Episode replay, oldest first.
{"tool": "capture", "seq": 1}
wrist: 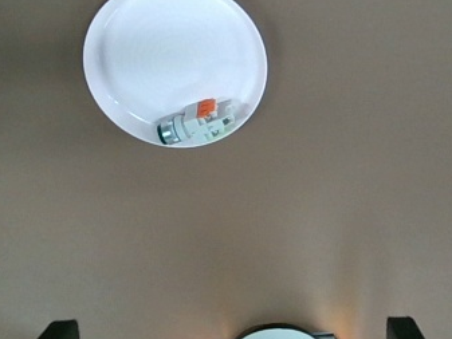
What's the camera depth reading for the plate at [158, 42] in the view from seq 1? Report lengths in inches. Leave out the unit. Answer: 20.6
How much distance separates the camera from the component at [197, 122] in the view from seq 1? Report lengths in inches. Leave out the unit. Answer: 21.2
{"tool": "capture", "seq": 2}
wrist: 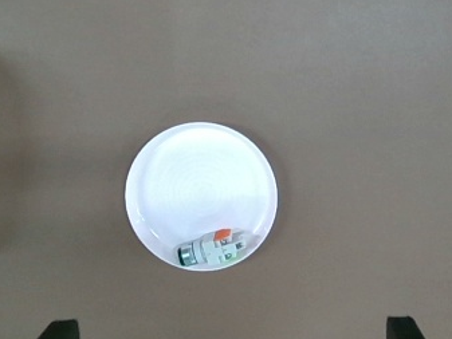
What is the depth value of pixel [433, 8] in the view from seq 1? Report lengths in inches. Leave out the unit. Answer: 19.5
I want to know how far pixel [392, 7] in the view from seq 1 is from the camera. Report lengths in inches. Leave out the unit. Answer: 19.5
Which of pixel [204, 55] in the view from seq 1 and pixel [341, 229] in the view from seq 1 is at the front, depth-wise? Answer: pixel [204, 55] in the view from seq 1
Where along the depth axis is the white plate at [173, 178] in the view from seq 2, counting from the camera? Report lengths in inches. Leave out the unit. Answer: 25.5
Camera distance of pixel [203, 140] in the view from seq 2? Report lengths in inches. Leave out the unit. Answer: 24.9
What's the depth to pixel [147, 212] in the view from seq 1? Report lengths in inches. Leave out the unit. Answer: 25.6
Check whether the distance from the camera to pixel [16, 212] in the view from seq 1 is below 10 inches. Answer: no
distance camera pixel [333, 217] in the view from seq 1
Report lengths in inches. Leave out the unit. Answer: 25.4
